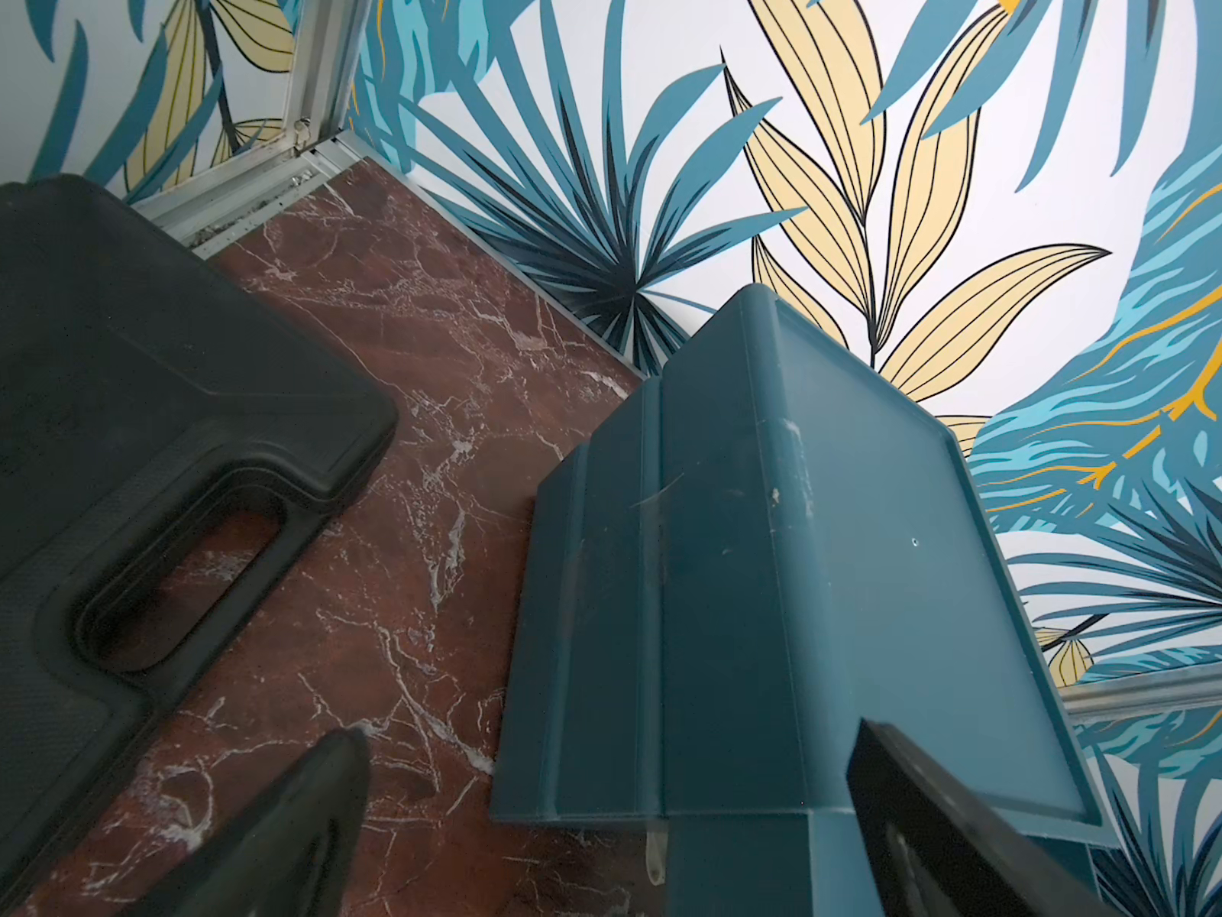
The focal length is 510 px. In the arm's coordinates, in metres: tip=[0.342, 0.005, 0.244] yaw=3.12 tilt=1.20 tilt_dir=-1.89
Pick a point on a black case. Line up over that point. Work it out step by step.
Black case: pixel (104, 399)
Spot straight below the gripper: (315, 814)
Error right in the image ~ -0.135 m
Error up in the image ~ 0.127 m
Image right, in the arm's axes = (cos(yaw), sin(yaw)) = (cos(3.12), sin(3.12)) = (-1.000, 0.022)
Image up, in the arm's axes = (-sin(yaw), cos(yaw)) = (-0.022, -1.000)
Move = error right * image right + error up * image up = -0.135 * (-1.000, 0.022) + 0.127 * (-0.022, -1.000) = (0.132, -0.130) m
Target = tip + move = (0.342, 0.005) + (0.132, -0.130) = (0.474, -0.125) m
Distance to move = sqrt(0.132**2 + (-0.130)**2) = 0.185 m
Already lined up (within 0.02 m)? 0.185 >= 0.02, so no
